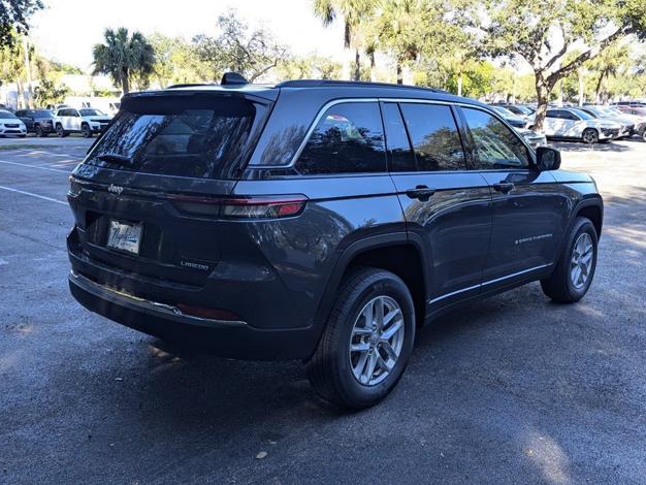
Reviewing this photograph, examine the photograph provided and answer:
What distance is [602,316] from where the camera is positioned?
17.1ft

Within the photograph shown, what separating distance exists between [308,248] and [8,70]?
221 ft

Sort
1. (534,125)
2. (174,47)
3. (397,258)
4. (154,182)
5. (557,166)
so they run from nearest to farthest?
(154,182), (397,258), (557,166), (534,125), (174,47)

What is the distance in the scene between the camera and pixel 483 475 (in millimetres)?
2927

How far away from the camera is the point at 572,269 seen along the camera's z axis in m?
5.48

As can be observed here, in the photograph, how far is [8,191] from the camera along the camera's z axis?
12.2 meters

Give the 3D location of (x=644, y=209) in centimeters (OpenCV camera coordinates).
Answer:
(563, -57, 1066)

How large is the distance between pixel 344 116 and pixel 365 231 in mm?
685

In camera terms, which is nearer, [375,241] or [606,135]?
[375,241]

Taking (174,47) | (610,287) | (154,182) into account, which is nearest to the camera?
(154,182)

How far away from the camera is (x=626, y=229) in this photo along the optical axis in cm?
890

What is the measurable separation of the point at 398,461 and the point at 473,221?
1811mm

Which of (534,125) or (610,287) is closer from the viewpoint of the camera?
(610,287)

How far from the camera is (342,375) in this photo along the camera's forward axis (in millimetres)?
3328

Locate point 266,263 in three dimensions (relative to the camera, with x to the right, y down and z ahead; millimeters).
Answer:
(-272, 102, 2941)

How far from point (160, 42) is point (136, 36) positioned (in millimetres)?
35088

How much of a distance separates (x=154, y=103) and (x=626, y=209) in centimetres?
950

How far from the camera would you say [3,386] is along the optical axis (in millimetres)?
3756

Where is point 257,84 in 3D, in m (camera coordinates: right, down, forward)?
(-0.39, -0.94, 3.60)

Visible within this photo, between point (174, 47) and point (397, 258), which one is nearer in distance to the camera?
point (397, 258)

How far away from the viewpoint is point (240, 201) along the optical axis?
9.42ft

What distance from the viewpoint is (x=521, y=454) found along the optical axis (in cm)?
311

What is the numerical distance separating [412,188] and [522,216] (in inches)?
55.4
